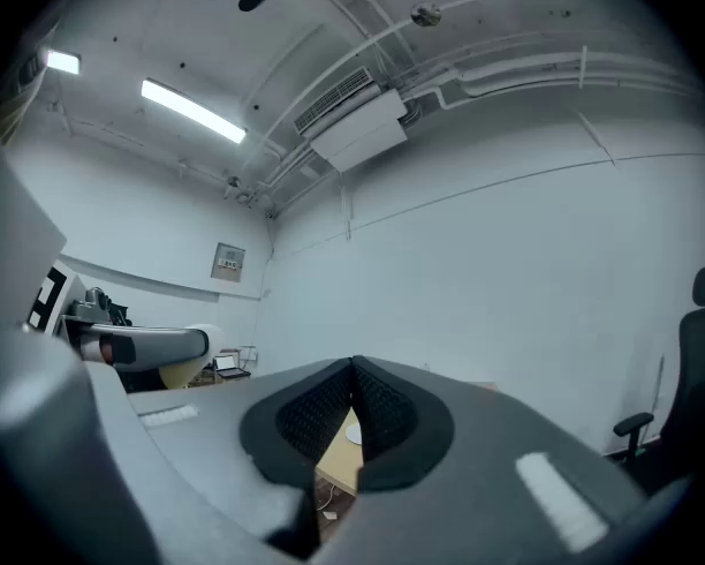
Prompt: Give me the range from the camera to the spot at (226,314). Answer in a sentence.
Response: I'd say 2.36 m.

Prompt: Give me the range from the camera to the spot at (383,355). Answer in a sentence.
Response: I'd say 1.22 m.

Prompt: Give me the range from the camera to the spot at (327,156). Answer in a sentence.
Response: I'd say 1.63 m.

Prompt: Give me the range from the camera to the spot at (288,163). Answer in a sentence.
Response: I'd say 1.98 m.

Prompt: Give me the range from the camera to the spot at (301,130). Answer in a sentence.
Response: I'd say 1.35 m.

